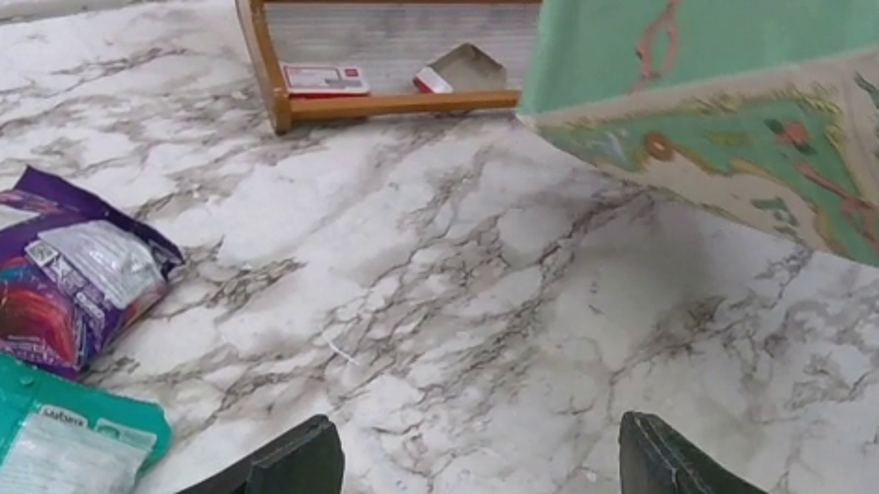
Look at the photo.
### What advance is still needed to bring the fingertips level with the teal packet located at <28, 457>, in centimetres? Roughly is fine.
9

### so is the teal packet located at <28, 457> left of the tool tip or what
yep

